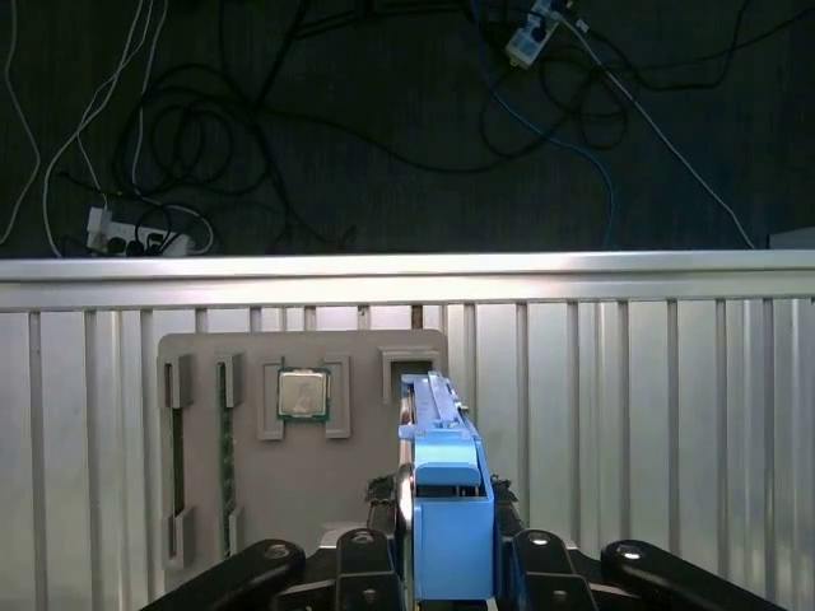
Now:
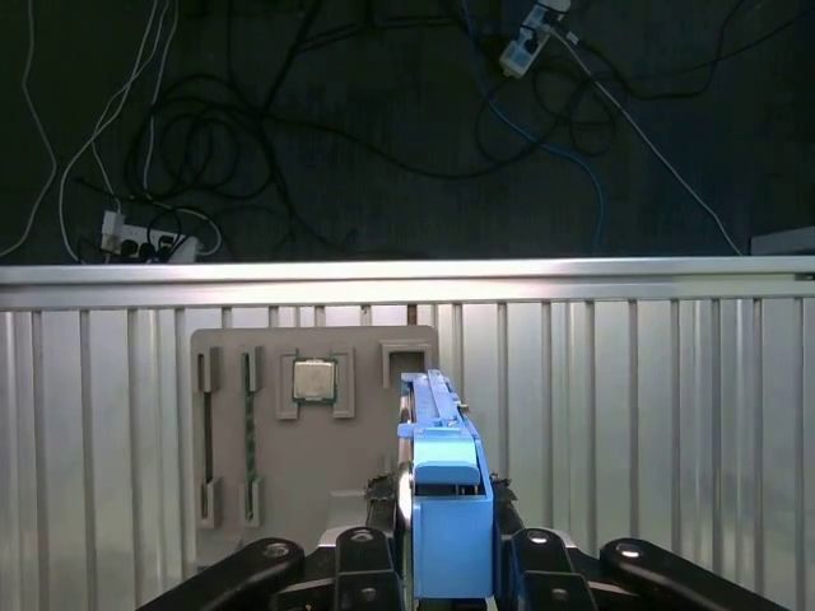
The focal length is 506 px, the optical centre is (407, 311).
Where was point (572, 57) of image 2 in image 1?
[582, 46]
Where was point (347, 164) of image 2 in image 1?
[345, 158]
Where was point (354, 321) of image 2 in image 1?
[350, 324]
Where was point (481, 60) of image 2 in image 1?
[487, 49]
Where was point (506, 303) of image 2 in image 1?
[526, 303]
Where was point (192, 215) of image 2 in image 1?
[184, 212]
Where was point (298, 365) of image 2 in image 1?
[284, 376]
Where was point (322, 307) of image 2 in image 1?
[313, 308]
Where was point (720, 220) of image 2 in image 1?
[736, 217]
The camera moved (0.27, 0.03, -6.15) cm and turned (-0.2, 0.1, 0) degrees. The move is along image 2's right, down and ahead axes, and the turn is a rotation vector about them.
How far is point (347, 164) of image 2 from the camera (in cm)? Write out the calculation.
Match in image 1: (345, 158)
Lens distortion: small
With the camera's turn undone = (345, 158) rotated by (0.2, -0.1, 0) degrees = (344, 156)
Disparity in y = 156 - 164 = -8 px, too small to triangulate
Estimated depth ≈ 124.1 cm
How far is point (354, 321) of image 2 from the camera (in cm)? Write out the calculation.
Match in image 1: (350, 324)
Lens distortion: small
With the camera's turn undone = (350, 324) rotated by (0.2, -0.1, 0) degrees = (349, 322)
Disparity in x = 349 - 354 = -5 px, too small to triangulate
Estimated depth ≈ 43.4 cm
